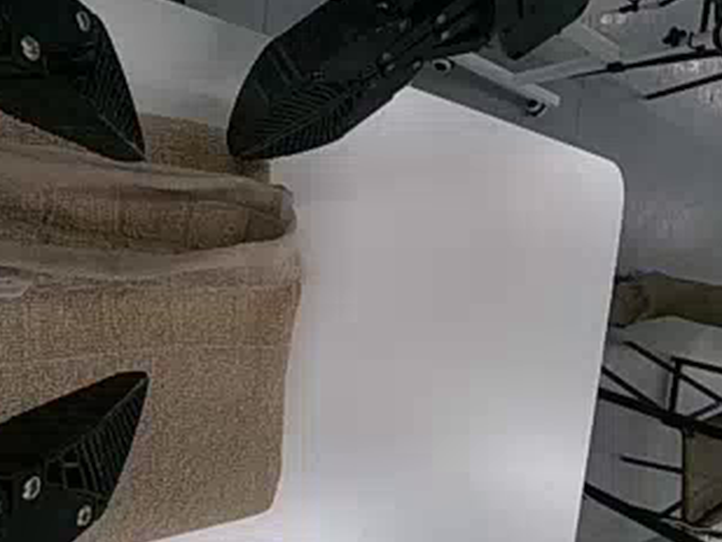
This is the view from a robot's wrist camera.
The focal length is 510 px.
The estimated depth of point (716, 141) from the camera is 2.59 m.
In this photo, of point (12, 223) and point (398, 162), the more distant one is point (398, 162).
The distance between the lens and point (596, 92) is 1.97 m.
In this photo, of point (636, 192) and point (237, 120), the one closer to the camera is point (237, 120).
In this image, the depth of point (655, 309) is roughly 2.09 m.
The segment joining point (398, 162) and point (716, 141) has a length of 2.90 m.
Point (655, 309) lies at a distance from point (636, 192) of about 0.51 m.
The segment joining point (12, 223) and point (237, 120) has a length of 0.11 m.
